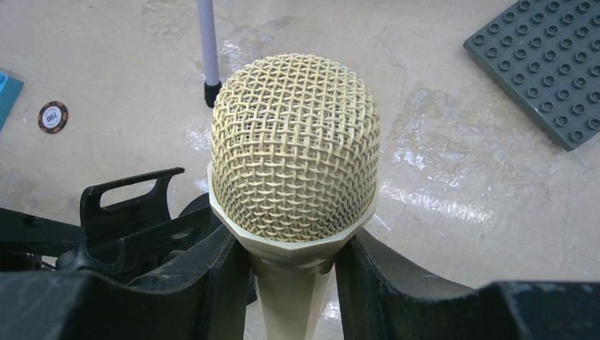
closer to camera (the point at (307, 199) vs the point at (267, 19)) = point at (307, 199)
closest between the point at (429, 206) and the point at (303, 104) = point at (303, 104)
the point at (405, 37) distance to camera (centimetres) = 33.3
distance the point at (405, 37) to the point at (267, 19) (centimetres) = 14.6
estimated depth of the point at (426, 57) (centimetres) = 32.6
